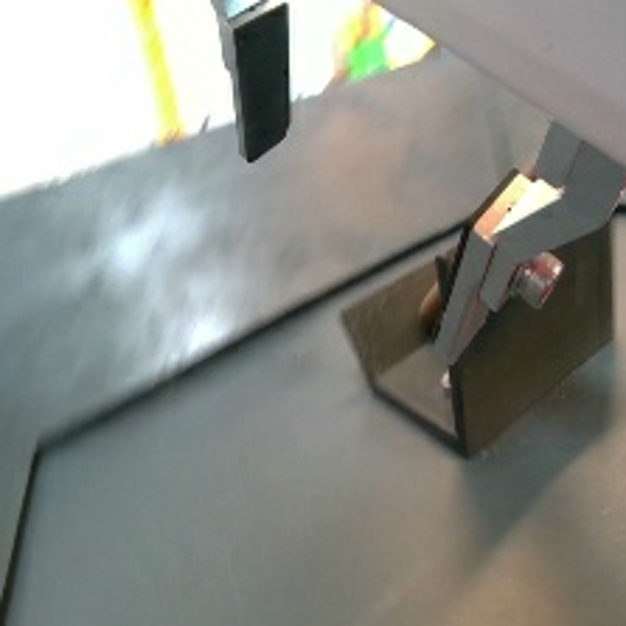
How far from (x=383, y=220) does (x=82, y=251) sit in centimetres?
29.1

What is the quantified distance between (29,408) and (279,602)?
0.856ft

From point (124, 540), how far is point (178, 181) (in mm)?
288

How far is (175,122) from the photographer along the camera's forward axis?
519 millimetres

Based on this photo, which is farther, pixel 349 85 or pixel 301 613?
pixel 349 85

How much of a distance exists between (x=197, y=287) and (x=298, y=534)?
24.0 cm

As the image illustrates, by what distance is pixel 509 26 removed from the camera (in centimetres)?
6.5

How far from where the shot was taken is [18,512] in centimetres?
26.0

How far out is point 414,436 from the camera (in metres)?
0.230

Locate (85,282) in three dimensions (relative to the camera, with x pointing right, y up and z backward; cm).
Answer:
(-19.8, 2.0, -38.4)

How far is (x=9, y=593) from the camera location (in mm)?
221

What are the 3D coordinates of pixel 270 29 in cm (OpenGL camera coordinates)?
(-1.3, 6.8, -14.0)

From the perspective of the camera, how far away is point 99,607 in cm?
19.7

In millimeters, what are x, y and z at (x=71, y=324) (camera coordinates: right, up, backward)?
(-201, -7, -367)

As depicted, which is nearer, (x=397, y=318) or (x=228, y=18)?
(x=228, y=18)

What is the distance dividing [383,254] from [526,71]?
382 millimetres

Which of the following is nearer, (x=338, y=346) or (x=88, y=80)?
(x=338, y=346)

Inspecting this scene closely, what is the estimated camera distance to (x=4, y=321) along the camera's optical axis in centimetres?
36.0

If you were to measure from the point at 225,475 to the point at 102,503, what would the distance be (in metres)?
0.078

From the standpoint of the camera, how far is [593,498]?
169 mm

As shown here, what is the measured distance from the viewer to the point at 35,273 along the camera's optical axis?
0.381 metres

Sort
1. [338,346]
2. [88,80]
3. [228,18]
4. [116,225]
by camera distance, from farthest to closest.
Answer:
[88,80] > [116,225] > [338,346] > [228,18]

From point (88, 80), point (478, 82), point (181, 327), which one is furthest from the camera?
point (88, 80)
